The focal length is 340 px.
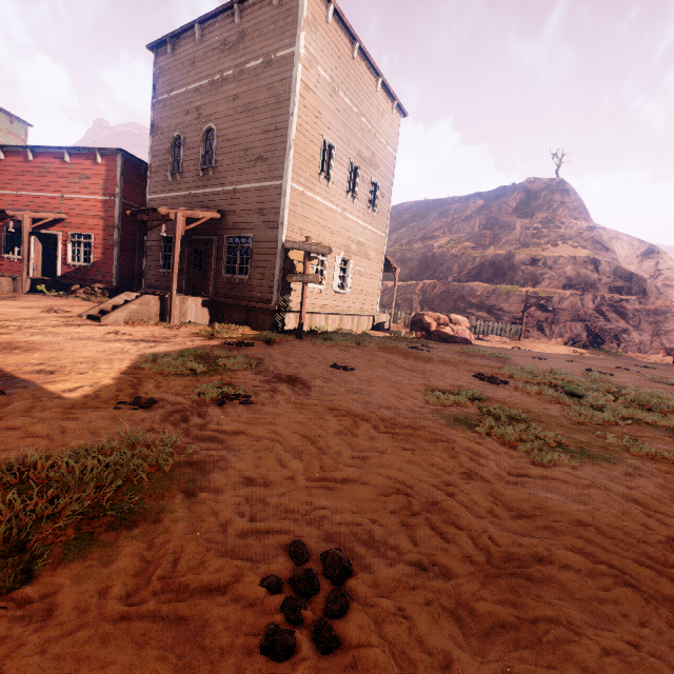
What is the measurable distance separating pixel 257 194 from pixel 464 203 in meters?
47.5

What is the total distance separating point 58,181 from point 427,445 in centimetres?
2074

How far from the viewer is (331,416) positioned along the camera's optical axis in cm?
434

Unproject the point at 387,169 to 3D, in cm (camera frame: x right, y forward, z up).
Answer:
(246, 1658, 826)

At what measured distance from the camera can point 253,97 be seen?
1146cm

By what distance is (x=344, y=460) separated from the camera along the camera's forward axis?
10.5ft

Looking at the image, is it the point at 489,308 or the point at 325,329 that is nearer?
the point at 325,329

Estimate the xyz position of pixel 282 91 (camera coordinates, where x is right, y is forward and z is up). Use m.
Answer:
(-1.74, 10.79, 7.87)

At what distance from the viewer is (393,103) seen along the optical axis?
16000mm

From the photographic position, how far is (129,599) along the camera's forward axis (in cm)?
158

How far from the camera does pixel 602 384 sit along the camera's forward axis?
830 cm

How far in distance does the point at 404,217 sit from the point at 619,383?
54.2 metres

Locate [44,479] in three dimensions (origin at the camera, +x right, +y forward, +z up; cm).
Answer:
(-203, 234, -99)

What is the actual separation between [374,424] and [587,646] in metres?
2.78

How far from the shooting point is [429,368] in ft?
28.5

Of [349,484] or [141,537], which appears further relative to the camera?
[349,484]

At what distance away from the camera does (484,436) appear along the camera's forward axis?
13.7 ft

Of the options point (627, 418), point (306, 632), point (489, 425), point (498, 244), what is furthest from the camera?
point (498, 244)

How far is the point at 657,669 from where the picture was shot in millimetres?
1512

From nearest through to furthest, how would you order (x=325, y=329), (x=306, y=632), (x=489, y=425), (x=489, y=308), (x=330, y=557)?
(x=306, y=632) < (x=330, y=557) < (x=489, y=425) < (x=325, y=329) < (x=489, y=308)

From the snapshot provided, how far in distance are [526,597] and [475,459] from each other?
5.71 feet

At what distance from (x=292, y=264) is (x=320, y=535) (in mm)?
10337

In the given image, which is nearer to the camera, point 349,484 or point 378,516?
point 378,516
